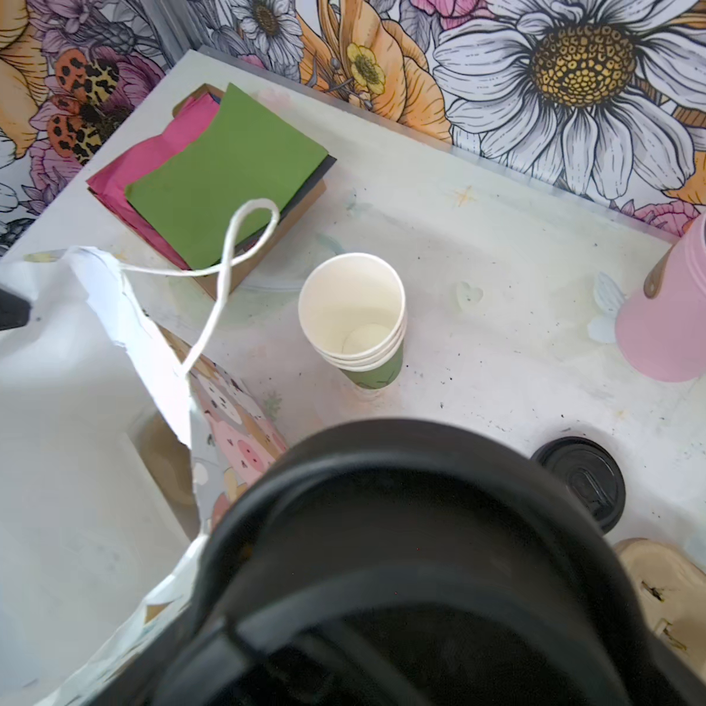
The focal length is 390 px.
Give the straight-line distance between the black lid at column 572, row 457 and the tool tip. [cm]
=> Roughly 32.2 cm.
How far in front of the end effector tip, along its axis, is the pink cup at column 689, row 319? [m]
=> Roughly 0.258 m.
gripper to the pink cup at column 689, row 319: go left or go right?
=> Right.
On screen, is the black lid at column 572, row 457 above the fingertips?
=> Yes.
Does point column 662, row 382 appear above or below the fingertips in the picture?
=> Above.
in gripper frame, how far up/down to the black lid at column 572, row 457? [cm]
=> 14.7 cm down.
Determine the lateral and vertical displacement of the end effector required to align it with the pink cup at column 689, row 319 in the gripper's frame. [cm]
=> 24.7 cm right and 2.6 cm down.
